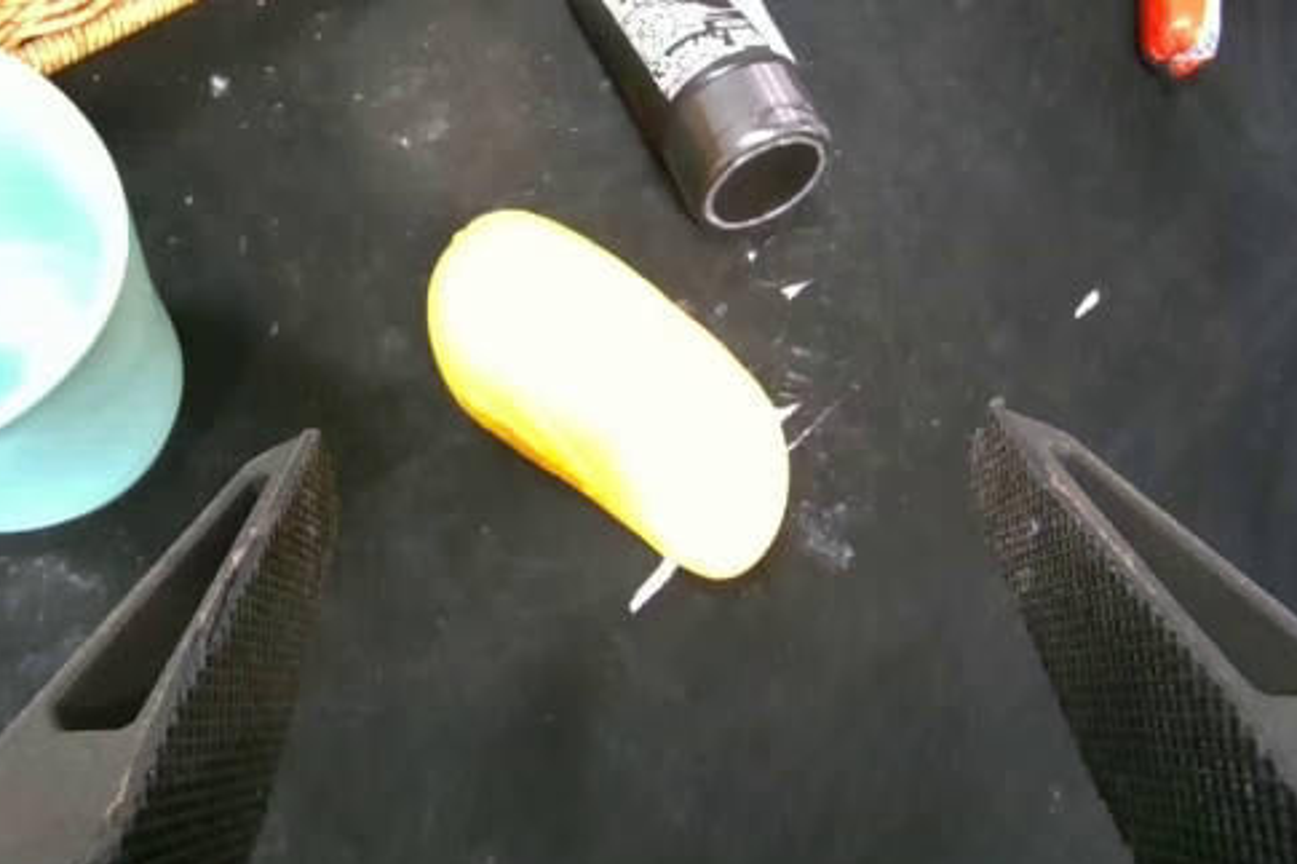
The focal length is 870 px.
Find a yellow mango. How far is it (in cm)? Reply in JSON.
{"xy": [584, 370], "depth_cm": 22.2}
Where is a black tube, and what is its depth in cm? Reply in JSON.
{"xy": [696, 57], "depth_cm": 26.3}
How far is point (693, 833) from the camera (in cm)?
24.5
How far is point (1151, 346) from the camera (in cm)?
33.7
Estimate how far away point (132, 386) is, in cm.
17.8
